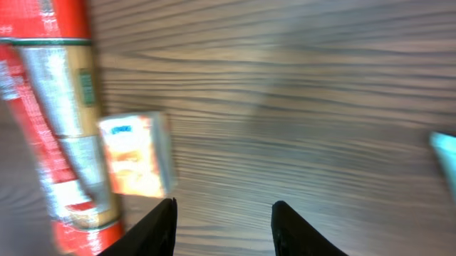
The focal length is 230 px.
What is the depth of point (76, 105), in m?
0.199
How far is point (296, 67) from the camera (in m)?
0.164
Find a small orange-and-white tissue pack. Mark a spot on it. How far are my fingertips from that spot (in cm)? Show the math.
Where the fingertips would meet: pixel (225, 211), depth ≈ 9.5 cm
Small orange-and-white tissue pack: pixel (135, 131), depth ≈ 18.7 cm
Forward = object depth - fingertip depth = 18.7 - 9.5 = 9.2 cm
Right of the fingertips ≈ -7.3 cm
Down from the fingertips ≈ -3.1 cm
Distance = √(forward² + right² + down²) = √(9.2² + (-7.3)² + (-3.1)²) = 12.1 cm
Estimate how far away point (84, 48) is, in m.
0.197
